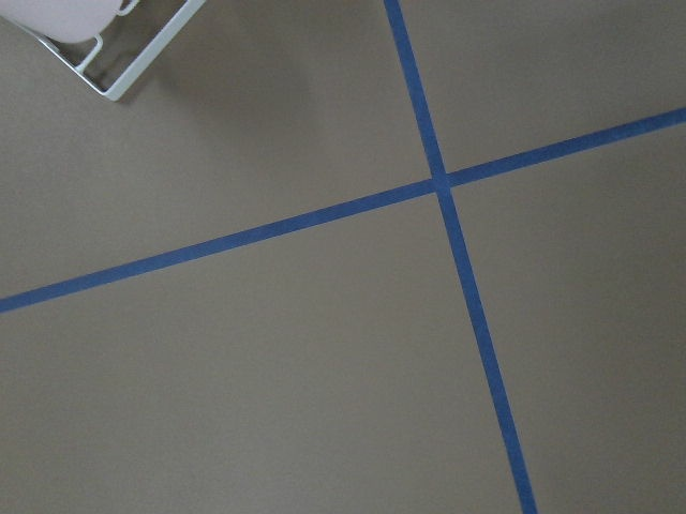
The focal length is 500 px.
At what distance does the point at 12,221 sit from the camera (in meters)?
0.354

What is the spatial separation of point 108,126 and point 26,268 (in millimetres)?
117

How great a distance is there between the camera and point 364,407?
1.127 feet

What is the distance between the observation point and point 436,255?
1.110 ft

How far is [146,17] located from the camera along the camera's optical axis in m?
0.343

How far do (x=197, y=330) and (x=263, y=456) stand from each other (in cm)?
9.9

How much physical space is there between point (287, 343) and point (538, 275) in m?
0.176

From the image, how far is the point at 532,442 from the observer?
338 millimetres

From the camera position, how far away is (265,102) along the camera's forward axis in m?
0.342

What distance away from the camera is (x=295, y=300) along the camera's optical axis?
13.56 inches

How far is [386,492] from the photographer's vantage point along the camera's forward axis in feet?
1.129

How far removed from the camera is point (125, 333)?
35.1 cm

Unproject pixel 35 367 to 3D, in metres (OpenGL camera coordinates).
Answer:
(-0.220, -0.077, -0.355)

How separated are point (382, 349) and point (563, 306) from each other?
0.410ft

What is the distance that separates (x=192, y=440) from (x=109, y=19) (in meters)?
0.270

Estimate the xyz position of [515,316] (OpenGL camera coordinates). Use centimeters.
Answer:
(11.6, -3.8, -33.7)

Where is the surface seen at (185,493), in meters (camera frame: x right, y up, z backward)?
(-0.111, -0.165, -0.352)

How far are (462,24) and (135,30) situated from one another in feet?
0.733
